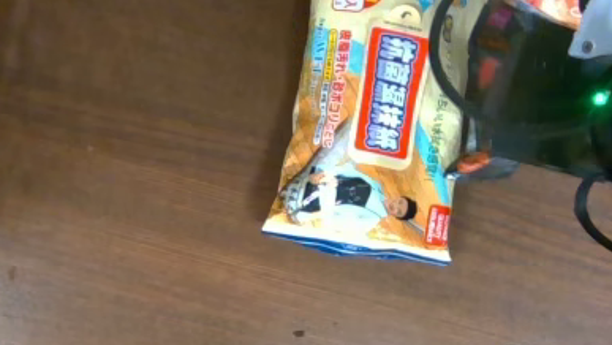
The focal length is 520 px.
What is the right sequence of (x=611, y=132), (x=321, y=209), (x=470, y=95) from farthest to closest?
(x=470, y=95)
(x=321, y=209)
(x=611, y=132)

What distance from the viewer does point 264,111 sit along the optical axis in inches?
15.06

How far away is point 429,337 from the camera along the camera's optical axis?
0.395 meters

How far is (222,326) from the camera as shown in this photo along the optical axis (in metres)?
0.371

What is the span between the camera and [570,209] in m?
0.417

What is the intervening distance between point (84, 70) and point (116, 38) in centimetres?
3.3

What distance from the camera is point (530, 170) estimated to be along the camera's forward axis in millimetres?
413

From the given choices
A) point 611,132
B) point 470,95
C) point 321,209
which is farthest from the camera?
point 470,95

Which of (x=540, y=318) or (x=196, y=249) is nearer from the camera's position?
(x=196, y=249)

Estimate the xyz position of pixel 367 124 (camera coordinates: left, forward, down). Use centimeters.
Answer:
(-4.0, 35.8, -3.2)

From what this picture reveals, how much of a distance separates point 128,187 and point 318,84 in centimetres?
15.5

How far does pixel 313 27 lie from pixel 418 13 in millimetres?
72

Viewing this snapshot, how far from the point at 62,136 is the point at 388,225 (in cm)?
24.2

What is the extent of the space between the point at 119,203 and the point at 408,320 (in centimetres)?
23.3

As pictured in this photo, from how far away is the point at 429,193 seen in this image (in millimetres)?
372

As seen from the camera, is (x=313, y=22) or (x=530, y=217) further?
(x=530, y=217)

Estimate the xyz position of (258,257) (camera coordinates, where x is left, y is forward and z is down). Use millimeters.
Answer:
(36, 378, 63)

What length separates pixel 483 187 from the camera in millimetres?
407

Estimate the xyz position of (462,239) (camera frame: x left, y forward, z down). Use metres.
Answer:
(-0.117, 0.403, 0.051)

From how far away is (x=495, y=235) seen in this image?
40.7 cm

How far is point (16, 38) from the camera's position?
356 mm

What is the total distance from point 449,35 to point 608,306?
24.1 centimetres
